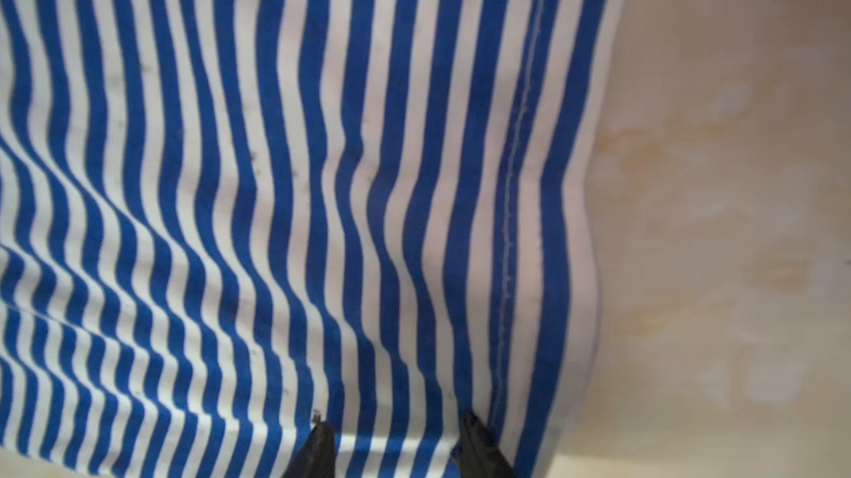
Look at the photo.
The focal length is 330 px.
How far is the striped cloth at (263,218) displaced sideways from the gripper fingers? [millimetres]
Left by 37 millimetres
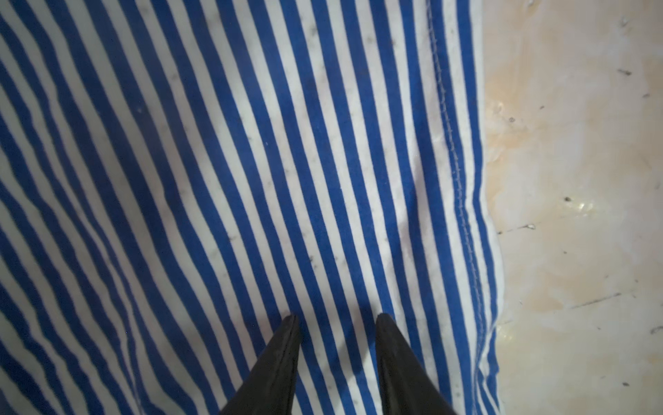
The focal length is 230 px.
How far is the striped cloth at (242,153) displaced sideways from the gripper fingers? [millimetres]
Left by 33 millimetres
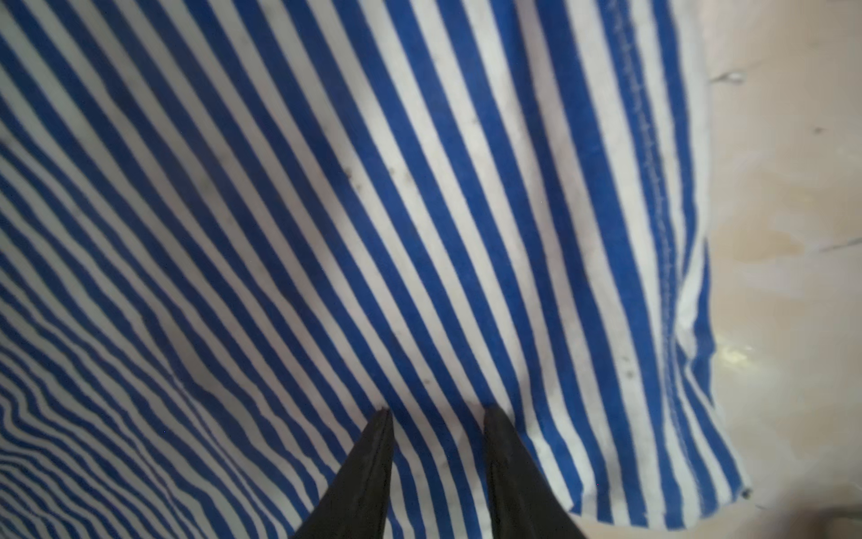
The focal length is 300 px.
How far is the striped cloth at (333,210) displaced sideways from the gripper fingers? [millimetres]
Left by 25 millimetres
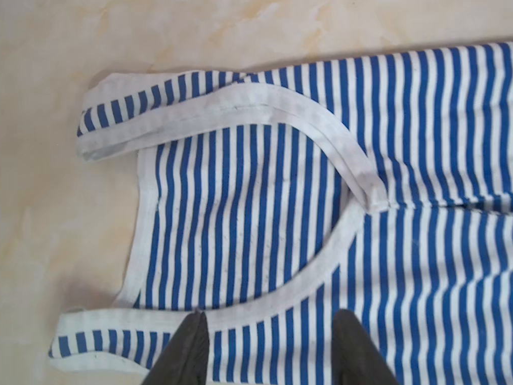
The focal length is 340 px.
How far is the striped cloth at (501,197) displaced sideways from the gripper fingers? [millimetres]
Right by 142 millimetres
